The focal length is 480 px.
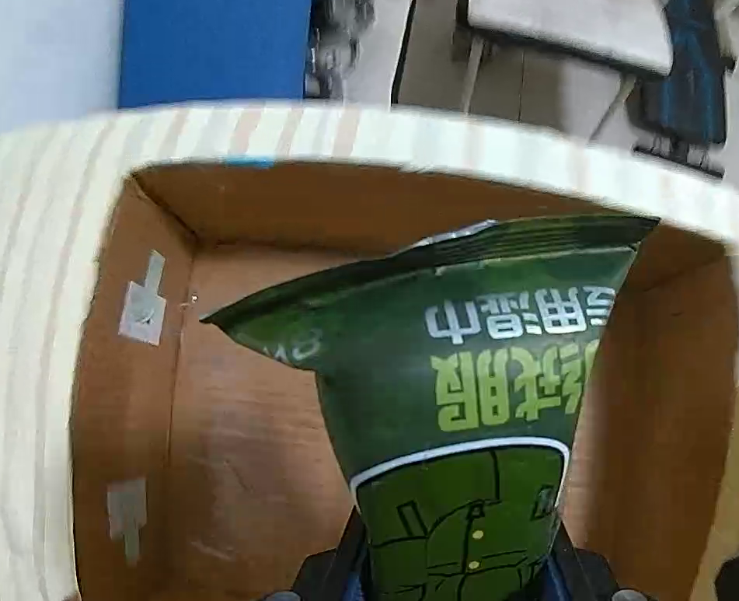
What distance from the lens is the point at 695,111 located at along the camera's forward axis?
3.384 ft

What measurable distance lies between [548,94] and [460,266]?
4.271ft

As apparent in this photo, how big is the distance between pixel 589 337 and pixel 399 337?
3.0 cm

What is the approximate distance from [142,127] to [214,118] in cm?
6.6

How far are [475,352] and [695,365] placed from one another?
0.243m

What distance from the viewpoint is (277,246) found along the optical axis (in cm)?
31.5

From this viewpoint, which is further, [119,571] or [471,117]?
[471,117]

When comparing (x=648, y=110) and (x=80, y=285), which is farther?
(x=648, y=110)

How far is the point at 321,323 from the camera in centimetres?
7.4

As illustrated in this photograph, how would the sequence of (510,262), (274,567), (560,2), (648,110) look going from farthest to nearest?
(648,110), (560,2), (274,567), (510,262)

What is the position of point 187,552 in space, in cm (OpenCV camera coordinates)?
(-12.9, 15.9, 27.1)

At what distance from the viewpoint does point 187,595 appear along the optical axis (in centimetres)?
25.3

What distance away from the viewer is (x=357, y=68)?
0.692 metres

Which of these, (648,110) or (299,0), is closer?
(299,0)

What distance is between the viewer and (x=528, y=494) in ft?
0.238

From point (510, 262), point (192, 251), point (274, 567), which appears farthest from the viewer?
point (192, 251)

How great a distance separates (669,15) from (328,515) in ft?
5.052

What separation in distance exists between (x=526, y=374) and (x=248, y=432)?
0.823ft

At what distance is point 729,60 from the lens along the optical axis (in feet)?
3.873

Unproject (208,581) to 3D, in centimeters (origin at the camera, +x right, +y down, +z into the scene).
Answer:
(-11.6, 17.8, 26.7)

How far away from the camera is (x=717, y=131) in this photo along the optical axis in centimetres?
102.7

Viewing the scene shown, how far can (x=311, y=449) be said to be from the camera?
0.284 meters

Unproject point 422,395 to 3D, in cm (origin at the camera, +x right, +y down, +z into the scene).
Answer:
(0.8, 1.4, 7.0)
